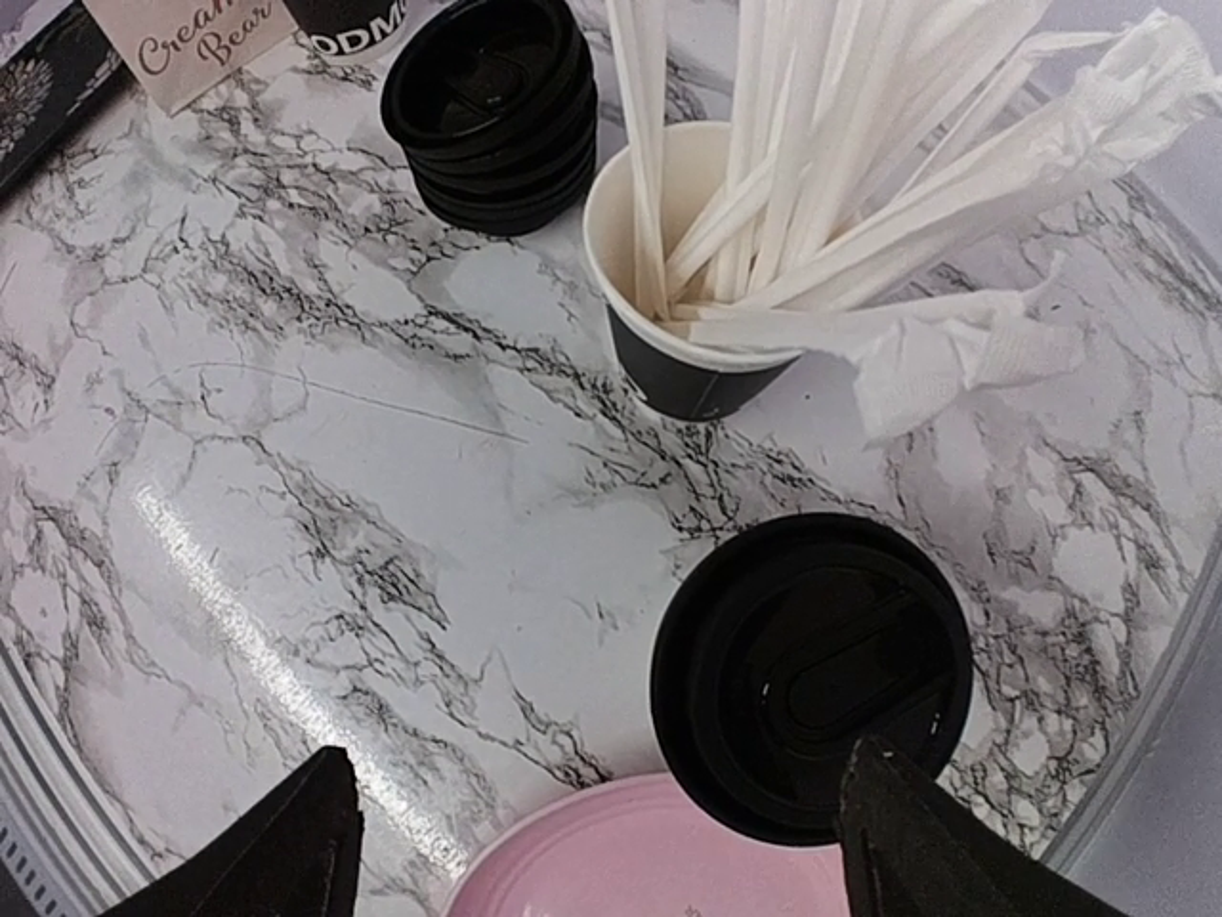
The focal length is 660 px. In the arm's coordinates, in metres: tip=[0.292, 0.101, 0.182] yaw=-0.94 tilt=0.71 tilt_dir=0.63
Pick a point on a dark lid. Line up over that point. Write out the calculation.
Dark lid: pixel (489, 65)
Where the gripper would land: (600, 684)
Offset right in the picture ~ -0.043 m
Offset up in the picture ~ 0.251 m
Picture right, in the arm's axes = (cos(yaw), sin(yaw)) = (cos(-0.94), sin(-0.94)) = (0.590, -0.808)
Picture up, in the arm's axes = (-sin(yaw), cos(yaw)) = (0.808, 0.590)
Move = offset right * picture right + offset up * picture up = -0.043 * (0.590, -0.808) + 0.251 * (0.808, 0.590) = (0.177, 0.183) m
Target = tip + move = (0.292, 0.101) + (0.177, 0.183) = (0.469, 0.284) m
Length of the move = sqrt(0.177**2 + 0.183**2) = 0.255 m
Lined up already (within 0.02 m)? 0.255 >= 0.02, so no
